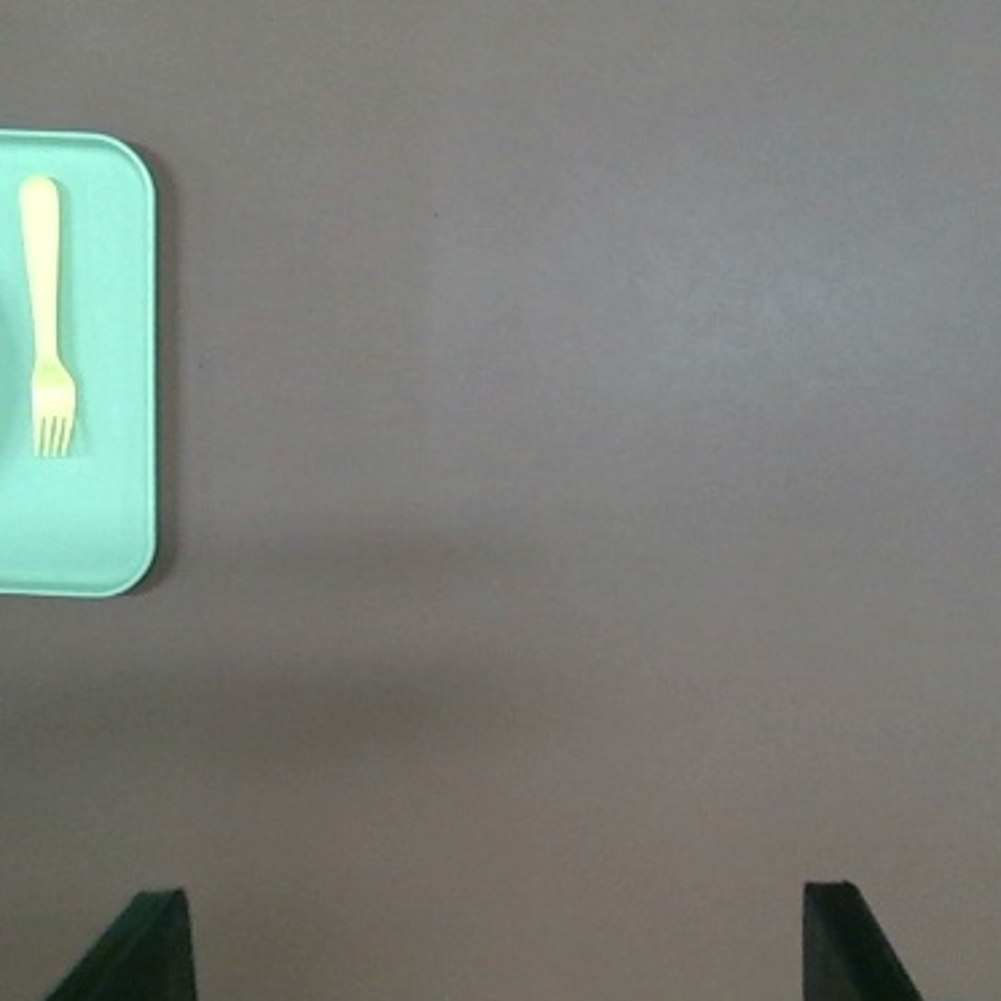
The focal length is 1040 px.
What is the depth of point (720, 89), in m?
0.591
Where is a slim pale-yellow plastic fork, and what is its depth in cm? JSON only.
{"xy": [38, 197], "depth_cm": 58.9}
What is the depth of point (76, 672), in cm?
62.6
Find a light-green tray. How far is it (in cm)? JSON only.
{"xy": [4, 519], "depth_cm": 61.2}
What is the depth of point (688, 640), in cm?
62.6
